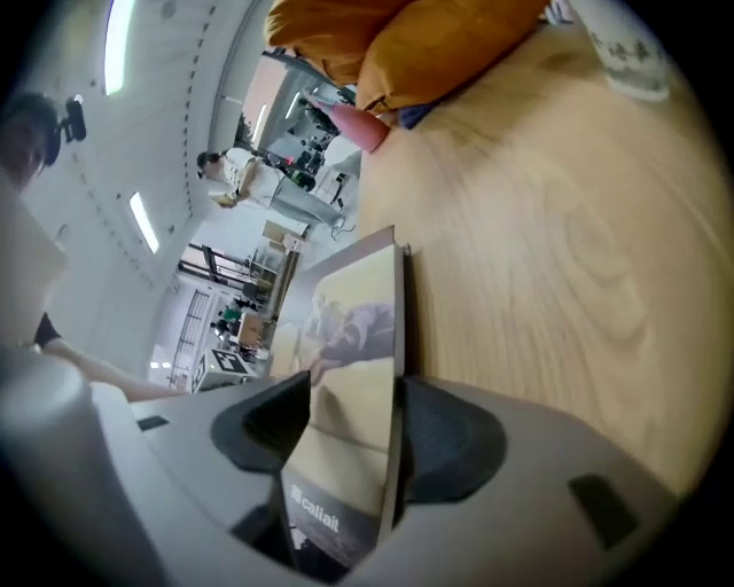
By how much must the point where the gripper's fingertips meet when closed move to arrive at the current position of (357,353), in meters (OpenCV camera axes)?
(0.005, -0.015, 0.002)

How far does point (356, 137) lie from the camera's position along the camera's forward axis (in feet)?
1.07

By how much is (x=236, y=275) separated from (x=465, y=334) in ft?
19.04

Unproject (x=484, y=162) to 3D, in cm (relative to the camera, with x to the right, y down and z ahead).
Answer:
(10.5, -11.1, 10.5)

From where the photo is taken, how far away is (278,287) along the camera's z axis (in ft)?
11.66

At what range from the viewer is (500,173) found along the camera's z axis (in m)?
0.09

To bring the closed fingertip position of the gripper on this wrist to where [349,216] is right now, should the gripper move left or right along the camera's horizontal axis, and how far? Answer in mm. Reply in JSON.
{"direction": "left", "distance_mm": 105}

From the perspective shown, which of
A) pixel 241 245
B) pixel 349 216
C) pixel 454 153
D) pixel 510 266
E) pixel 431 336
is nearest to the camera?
pixel 510 266

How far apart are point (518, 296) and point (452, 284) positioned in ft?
0.14

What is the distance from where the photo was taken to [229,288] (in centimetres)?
474.3

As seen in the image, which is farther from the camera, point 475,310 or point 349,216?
point 349,216

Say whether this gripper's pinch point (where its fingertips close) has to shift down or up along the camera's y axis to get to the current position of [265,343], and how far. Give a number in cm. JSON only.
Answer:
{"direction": "down", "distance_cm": 93.5}

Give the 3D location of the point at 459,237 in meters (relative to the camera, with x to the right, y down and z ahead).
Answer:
(0.074, -0.042, 0.114)

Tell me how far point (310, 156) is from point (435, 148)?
139.64 inches

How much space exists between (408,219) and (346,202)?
2170mm

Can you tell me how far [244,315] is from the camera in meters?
3.10

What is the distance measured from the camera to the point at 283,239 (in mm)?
3714

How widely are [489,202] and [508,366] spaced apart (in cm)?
10.8

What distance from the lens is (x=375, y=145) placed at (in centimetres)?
33.1

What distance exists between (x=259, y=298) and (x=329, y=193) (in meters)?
3.46

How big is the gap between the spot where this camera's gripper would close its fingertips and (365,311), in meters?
0.04

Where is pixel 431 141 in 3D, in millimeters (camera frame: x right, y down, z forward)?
(95, -201, 172)

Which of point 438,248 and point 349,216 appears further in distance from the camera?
point 349,216

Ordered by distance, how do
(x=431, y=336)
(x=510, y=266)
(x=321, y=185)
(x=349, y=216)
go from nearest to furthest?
(x=510, y=266) → (x=431, y=336) → (x=349, y=216) → (x=321, y=185)

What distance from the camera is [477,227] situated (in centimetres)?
10.3

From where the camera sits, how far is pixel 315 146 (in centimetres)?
251.7

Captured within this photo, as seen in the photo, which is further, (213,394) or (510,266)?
(510,266)
